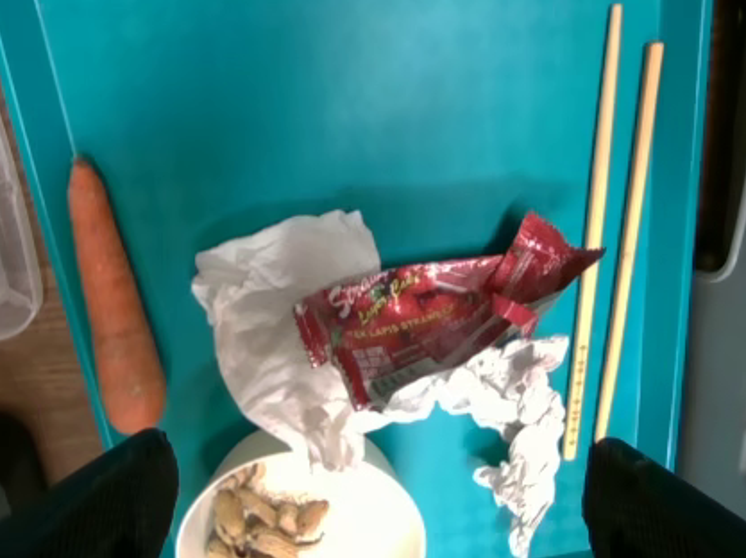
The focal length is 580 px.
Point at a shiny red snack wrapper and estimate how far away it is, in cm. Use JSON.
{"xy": [403, 322], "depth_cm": 25.9}
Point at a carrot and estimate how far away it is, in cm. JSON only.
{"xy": [133, 385], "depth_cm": 26.2}
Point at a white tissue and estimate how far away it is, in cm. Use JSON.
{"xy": [267, 269], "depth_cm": 26.4}
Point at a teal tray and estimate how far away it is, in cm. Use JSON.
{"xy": [283, 74], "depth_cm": 25.3}
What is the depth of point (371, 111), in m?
0.262
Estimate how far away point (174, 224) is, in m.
0.268
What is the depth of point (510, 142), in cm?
27.3
